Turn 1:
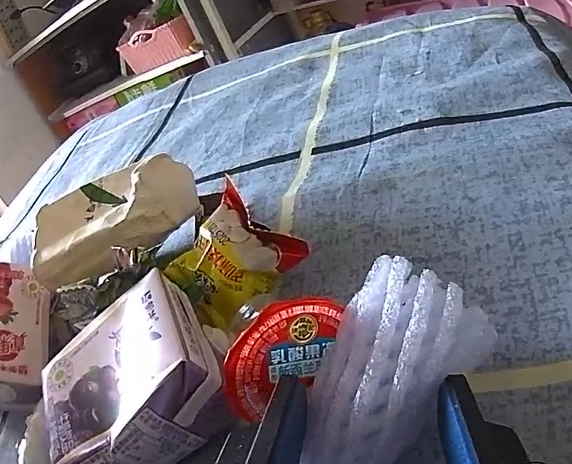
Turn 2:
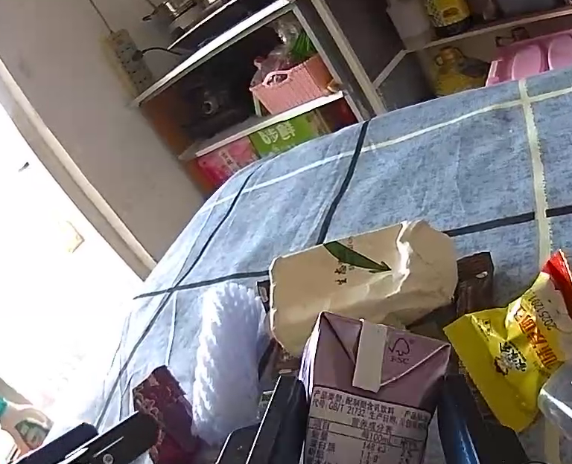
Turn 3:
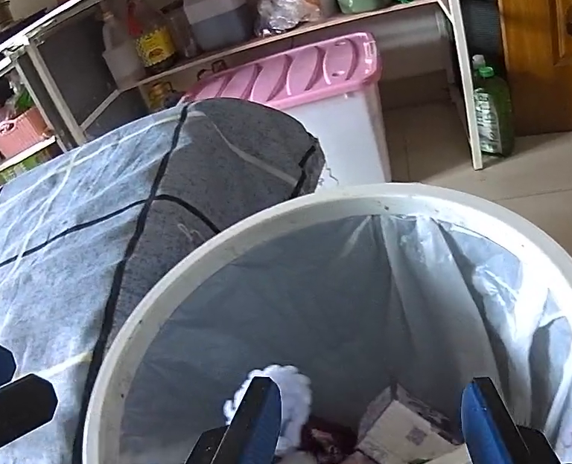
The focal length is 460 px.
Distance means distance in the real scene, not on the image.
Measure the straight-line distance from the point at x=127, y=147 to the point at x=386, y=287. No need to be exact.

328 millimetres.

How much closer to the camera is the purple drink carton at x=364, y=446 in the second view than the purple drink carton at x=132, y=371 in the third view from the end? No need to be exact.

38 millimetres.

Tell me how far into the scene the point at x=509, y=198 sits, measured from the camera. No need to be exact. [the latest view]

950 millimetres.

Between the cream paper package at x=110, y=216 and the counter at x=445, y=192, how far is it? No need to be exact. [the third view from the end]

159 millimetres.

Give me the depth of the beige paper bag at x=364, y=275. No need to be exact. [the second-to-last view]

219 millimetres.

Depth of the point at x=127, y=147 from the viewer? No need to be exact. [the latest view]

467 millimetres.

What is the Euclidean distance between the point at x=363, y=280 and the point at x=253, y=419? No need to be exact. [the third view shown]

187 millimetres.

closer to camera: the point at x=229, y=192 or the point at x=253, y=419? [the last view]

The point at x=253, y=419.

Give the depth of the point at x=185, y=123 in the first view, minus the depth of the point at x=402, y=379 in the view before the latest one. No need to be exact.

291 millimetres.

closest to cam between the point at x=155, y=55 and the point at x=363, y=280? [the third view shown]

The point at x=363, y=280.

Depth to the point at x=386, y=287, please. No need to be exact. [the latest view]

272 millimetres.

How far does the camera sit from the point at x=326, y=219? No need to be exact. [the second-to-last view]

373 millimetres.

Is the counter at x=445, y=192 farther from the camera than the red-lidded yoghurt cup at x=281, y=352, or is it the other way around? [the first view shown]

The counter.

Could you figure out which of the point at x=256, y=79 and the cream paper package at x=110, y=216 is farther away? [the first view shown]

The point at x=256, y=79.

